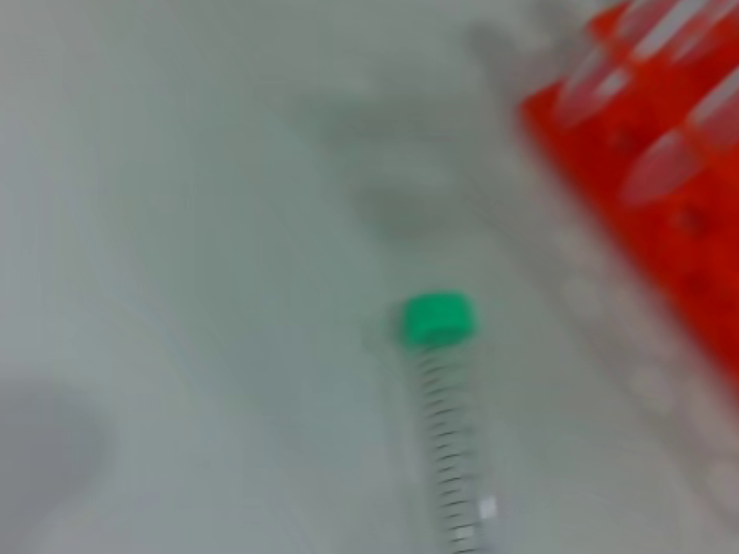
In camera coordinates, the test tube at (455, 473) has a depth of 27.6 cm.
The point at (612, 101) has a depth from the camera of 33.4 cm.
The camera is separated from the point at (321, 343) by 27.7 cm.
